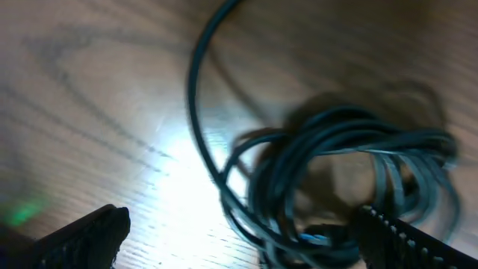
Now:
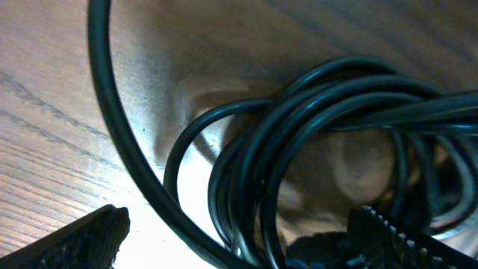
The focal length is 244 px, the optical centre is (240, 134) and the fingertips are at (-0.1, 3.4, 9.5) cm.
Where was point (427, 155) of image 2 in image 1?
[396, 170]
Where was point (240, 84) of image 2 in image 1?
[267, 123]
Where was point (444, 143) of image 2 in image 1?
[407, 162]
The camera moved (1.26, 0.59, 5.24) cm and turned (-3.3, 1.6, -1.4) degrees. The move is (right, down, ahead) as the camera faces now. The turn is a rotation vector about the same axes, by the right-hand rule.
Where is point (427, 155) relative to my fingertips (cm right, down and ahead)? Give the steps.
Match in image 1: (396, 170)
Lens distortion: small
Without the rotation = (396, 170) rotated by (3.3, -1.6, 1.4) degrees = (385, 159)
Disparity in x = 385 - 427 = -42 px
Pixels from centre = 385 - 240 = 145 px
Depth = (focal length * move right - pixels from centre * move ahead) / disparity = (244 * 1.26 - 145 * 5.24) / (-42) = (307.44 - 759.8) / (-42) = -452.36 / (-42) = 10.8 cm
Right of the camera = (x - centre x) * depth / focal length = (427 - 240) * 10.8 / 244 = 8.3 cm
Down from the camera = (y - centre y) * depth / focal length = (155 - 134) * 10.8 / 244 = 0.9 cm
Offset = (right, down, depth) - fingertips = (8.3, 0.9, 10.8) - (-0.1, 3.4, 9.5) = (8.4, -2.5, 1.3) cm
Would closing now pinch that exact spot? no
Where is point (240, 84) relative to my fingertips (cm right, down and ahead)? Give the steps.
Match in image 1: (267, 123)
Lens distortion: small
Without the rotation = (267, 123) rotated by (3.3, -1.6, 1.4) degrees = (261, 109)
Disparity in y = 109 - 84 = 25 px
Pixels from centre = 109 - 134 = -25 px
Depth = (focal length * move down - pixels from centre * move ahead) / disparity = (244 * 0.59 - (-25) * 5.24) / 25 = (143.96 - (-131)) / 25 = 274.96 / 25 = 11.0 cm
Right of the camera = (x - centre x) * depth / focal length = (240 - 240) * 11.0 / 244 = 0.0 cm
Down from the camera = (y - centre y) * depth / focal length = (84 - 134) * 11.0 / 244 = -2.3 cm
Offset = (right, down, depth) - fingertips = (0.0, -2.3, 11.0) - (-0.1, 3.4, 9.5) = (0.1, -5.7, 1.5) cm
Would closing now pinch that exact spot? no
